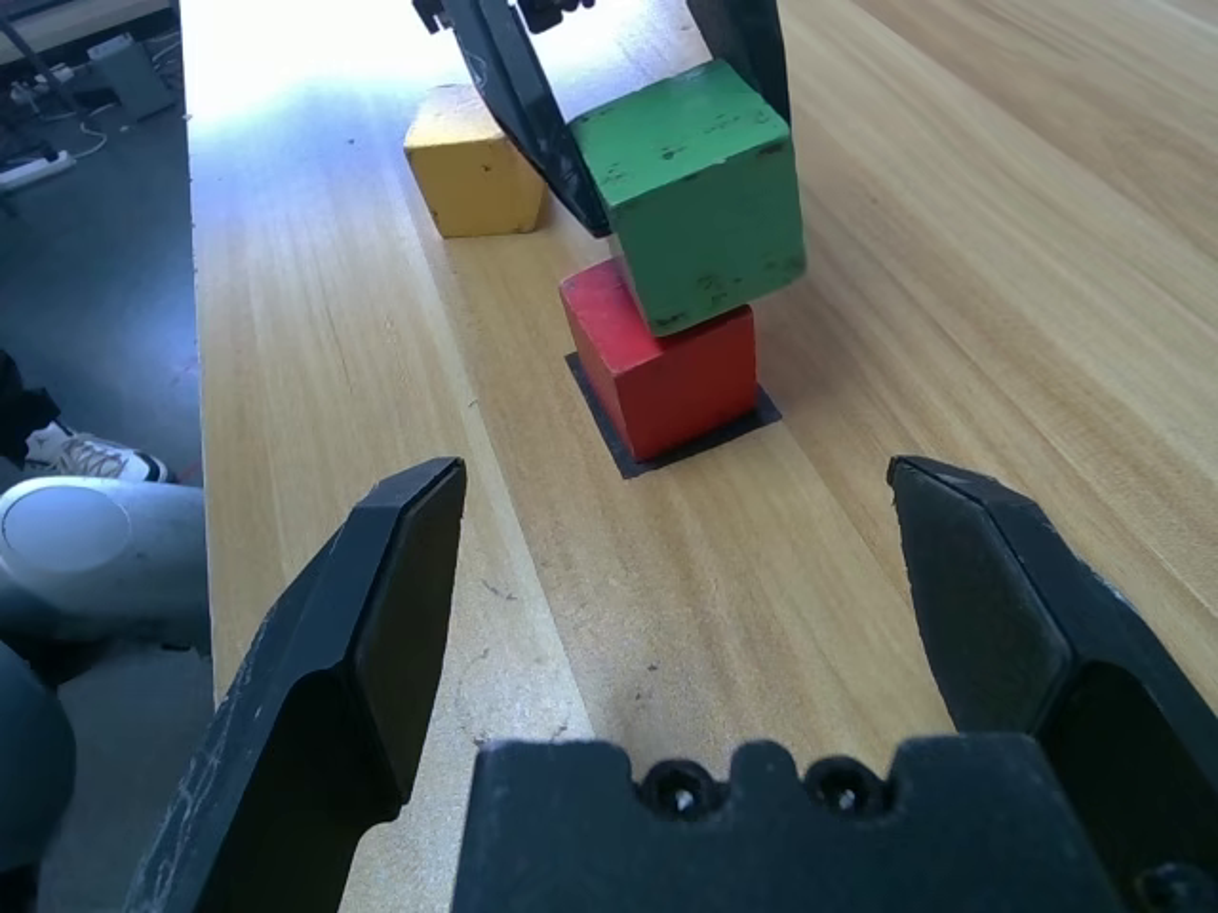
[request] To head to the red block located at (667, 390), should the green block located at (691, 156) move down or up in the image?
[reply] Down.
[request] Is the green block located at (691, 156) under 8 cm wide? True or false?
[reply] True.
